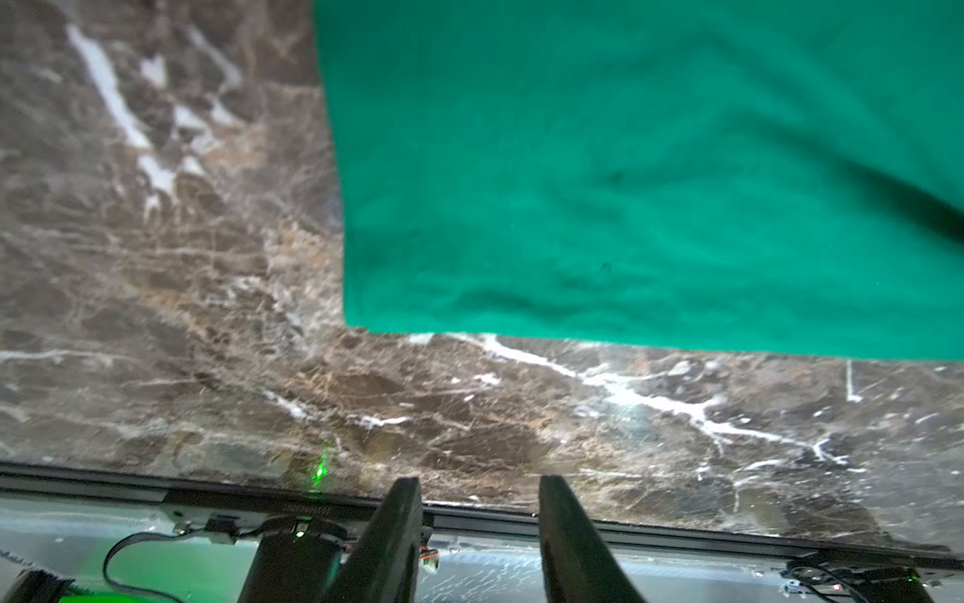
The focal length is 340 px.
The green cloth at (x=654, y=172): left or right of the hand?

right

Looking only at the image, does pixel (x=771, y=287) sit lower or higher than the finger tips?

higher

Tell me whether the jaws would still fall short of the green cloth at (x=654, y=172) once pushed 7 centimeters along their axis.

no

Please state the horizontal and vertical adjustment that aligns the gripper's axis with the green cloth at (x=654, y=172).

5.3 centimeters right, 7.5 centimeters up

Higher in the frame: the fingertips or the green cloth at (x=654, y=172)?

the green cloth at (x=654, y=172)

